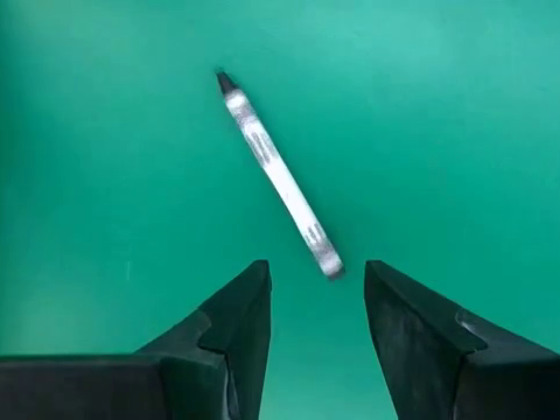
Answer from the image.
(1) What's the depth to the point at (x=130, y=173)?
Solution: I'd say 174 mm.
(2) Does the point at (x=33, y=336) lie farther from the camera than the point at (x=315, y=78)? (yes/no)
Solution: Yes.
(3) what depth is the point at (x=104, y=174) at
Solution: Its depth is about 176 mm.
